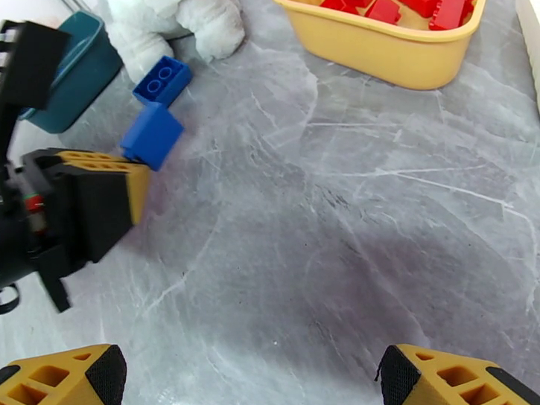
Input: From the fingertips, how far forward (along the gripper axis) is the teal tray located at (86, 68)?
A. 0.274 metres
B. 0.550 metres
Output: A
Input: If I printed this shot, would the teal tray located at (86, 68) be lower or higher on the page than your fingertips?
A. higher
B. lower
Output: A
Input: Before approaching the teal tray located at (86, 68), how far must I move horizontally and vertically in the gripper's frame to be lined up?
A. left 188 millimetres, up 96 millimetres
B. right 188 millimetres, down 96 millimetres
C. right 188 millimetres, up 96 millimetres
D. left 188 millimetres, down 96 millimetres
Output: A
